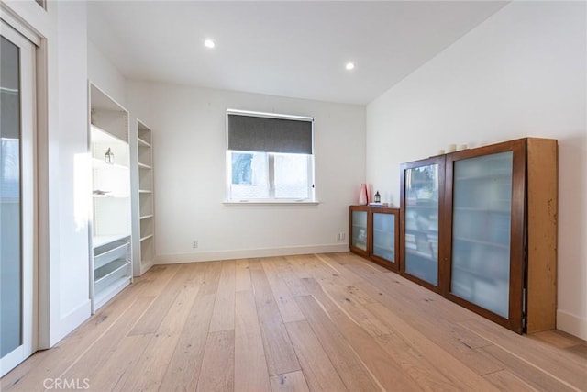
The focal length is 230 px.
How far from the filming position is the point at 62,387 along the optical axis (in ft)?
3.76

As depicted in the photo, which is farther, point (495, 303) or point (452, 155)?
point (452, 155)

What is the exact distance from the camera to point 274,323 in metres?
1.74

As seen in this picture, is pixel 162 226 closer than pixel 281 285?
No

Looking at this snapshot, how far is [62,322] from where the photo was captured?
1.56m

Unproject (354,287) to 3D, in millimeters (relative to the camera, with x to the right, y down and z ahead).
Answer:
(653, 982, 2428)

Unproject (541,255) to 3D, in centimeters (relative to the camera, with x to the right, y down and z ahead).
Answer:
(177, 42, 162)

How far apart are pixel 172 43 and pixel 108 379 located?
286cm

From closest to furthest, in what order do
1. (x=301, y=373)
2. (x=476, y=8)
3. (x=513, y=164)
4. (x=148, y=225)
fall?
(x=301, y=373) < (x=513, y=164) < (x=476, y=8) < (x=148, y=225)

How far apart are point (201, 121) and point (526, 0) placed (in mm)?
3650

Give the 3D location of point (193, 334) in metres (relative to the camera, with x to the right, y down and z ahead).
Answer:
(-0.71, 0.98, 1.60)

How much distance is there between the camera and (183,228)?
334 cm

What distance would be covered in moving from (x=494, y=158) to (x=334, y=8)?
1.83 meters

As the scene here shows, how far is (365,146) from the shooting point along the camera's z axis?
4098 mm

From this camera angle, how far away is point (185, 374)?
4.03 ft

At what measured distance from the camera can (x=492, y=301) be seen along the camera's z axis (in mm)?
1793

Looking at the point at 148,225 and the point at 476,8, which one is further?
the point at 148,225

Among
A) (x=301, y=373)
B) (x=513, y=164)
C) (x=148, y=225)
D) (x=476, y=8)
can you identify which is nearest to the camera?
(x=301, y=373)

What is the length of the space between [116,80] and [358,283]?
3888 millimetres

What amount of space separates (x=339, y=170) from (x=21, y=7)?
364 cm

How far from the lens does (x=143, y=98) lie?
10.6 feet

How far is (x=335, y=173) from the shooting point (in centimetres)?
397

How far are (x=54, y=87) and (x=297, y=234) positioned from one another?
314cm
